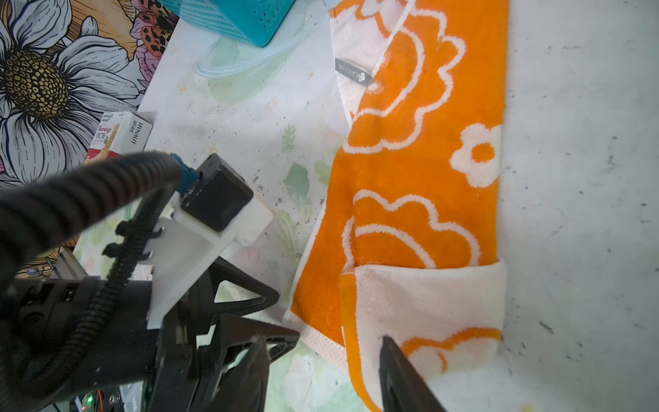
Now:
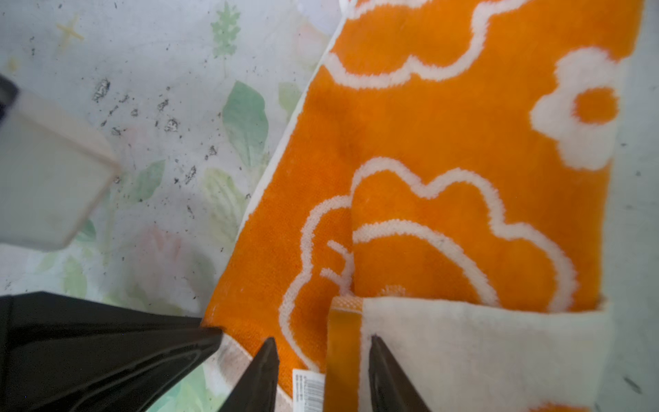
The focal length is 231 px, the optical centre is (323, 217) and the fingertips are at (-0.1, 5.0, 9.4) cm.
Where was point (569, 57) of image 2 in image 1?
[466, 129]
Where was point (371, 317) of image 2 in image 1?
[360, 278]
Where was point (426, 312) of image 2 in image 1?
[391, 274]
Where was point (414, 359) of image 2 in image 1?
[385, 303]
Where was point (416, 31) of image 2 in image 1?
[384, 126]
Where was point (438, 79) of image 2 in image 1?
[397, 148]
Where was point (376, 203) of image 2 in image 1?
[363, 214]
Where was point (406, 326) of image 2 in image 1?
[379, 281]
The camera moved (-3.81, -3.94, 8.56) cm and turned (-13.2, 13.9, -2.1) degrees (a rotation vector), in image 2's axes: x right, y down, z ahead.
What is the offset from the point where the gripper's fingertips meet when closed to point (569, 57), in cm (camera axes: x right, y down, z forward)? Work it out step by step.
In image 1: (466, 129)
Lens distortion: small
With the camera's turn undone = (466, 129) rotated by (13.2, -13.9, 2.1) degrees = (412, 81)
Parallax in x = 412 - 569 = -157 px
Pixels from centre = 412 - 323 = 89 px
Depth = (focal length * move right - pixels from centre * move ahead) / parallax = (231 * (-3.81) - 89 * 8.56) / (-157) = (-880.11 - 761.84) / (-157) = -1641.95 / (-157) = 10.5 cm
Right of the camera: about 11.2 cm
Down from the camera: about -6.9 cm
Offset = (right, down, depth) - fingertips = (11.2, -6.9, 10.5) - (-0.1, 5.0, 9.4) = (11.3, -11.9, 1.1) cm
Would closing now pinch that exact spot? no
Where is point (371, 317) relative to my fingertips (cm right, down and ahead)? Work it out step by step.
In image 1: (360, 278)
Lens distortion: small
With the camera's turn undone = (360, 278) rotated by (13.2, -13.9, 2.1) degrees = (302, 223)
Parallax in y = 223 - 317 = -94 px
Pixels from centre = 223 - 217 = 6 px
Depth = (focal length * move down - pixels from centre * move ahead) / parallax = (231 * (-3.94) - 6 * 8.56) / (-94) = (-910.14 - 51.36) / (-94) = -961.5 / (-94) = 10.2 cm
Right of the camera: about 2.1 cm
Down from the camera: about 4.1 cm
Offset = (right, down, depth) - fingertips = (2.1, 4.1, 10.2) - (-0.1, 5.0, 9.4) = (2.2, -0.9, 0.8) cm
Would closing now pinch that exact spot? maybe
